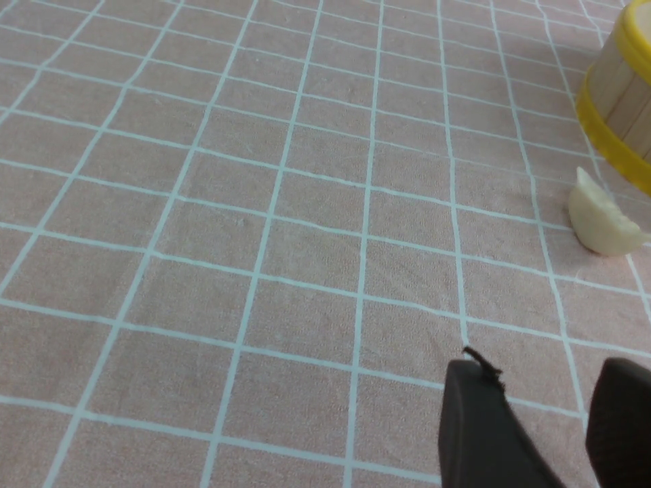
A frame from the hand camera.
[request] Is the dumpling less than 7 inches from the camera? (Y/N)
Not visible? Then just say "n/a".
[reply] N
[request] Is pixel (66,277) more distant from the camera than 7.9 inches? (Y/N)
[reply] Y
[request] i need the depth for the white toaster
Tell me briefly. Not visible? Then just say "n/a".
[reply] n/a
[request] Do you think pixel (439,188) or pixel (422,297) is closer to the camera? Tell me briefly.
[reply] Pretty sure it's pixel (422,297).
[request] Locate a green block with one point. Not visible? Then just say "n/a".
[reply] n/a
